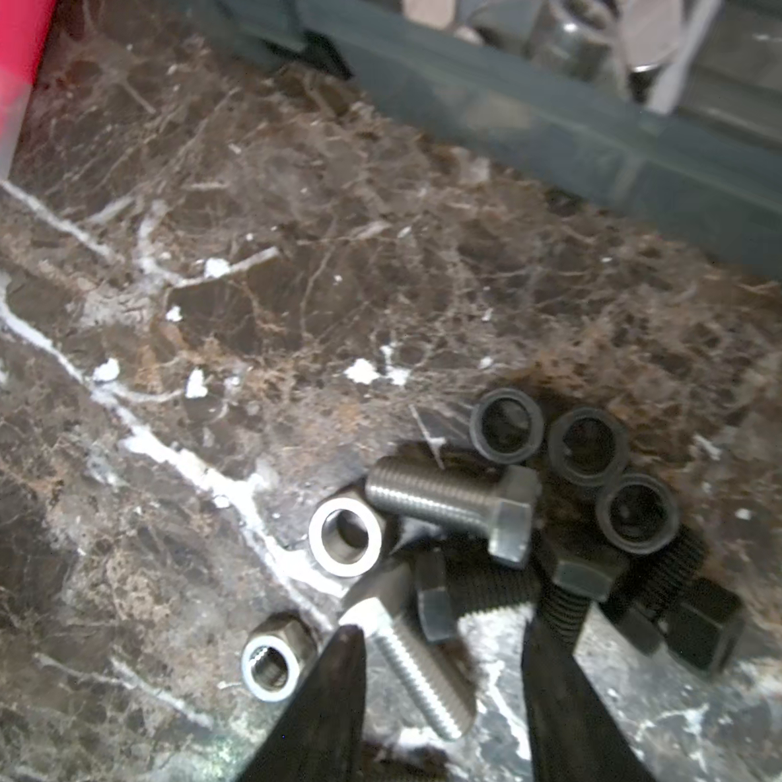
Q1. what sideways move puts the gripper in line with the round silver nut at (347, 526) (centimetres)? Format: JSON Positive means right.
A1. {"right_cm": -3.1}

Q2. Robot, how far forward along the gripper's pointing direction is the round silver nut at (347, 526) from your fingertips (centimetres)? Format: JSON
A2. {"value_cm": 5.3}

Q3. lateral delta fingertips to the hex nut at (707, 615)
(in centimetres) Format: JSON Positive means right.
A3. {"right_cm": 6.5}

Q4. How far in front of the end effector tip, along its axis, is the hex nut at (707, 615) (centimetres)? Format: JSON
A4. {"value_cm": 1.3}

